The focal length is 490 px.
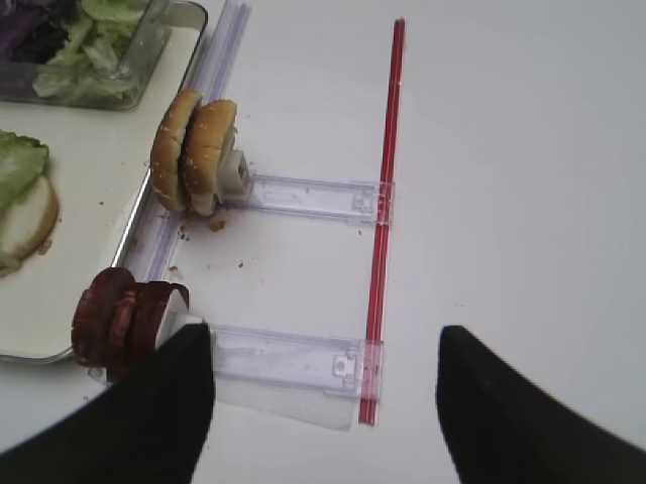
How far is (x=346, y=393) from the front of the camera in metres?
0.323

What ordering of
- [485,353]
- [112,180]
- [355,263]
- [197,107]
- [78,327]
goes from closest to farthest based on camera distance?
[485,353] → [78,327] → [197,107] → [355,263] → [112,180]

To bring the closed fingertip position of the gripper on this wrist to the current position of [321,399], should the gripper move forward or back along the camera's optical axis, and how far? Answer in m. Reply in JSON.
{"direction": "forward", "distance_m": 0.202}

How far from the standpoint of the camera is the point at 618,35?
0.495 m

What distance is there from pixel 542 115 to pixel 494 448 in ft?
1.373

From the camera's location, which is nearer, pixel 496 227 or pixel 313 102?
pixel 496 227

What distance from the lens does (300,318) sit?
34.9 cm

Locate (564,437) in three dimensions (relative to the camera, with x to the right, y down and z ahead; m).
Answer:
(0.035, 0.031, 0.072)

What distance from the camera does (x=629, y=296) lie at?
35.5 cm

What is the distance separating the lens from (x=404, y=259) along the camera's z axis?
372mm

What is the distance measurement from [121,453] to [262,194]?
0.337 meters

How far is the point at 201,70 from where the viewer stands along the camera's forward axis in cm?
47.7

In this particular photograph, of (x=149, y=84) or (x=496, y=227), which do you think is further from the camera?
(x=149, y=84)

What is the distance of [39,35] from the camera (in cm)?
45.9

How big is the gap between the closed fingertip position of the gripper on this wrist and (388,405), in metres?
0.221

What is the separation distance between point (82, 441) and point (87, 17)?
0.500 meters

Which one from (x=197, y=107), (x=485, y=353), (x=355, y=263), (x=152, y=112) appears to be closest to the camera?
(x=485, y=353)

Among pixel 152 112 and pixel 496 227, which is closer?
pixel 496 227

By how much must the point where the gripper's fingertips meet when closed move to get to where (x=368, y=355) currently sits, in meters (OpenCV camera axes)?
(0.030, 0.055, 0.216)

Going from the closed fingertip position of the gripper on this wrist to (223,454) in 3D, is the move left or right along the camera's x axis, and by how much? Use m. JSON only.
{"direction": "left", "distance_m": 0.063}

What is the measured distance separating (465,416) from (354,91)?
1.307 feet

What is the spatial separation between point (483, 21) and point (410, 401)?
1.280ft

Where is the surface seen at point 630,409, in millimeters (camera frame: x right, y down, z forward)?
(194, 117, 317)

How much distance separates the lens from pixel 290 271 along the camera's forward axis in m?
0.367

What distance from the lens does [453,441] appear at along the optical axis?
4.19 inches

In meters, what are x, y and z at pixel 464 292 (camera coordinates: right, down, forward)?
(0.101, 0.048, 0.358)

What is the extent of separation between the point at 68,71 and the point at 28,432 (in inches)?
11.40
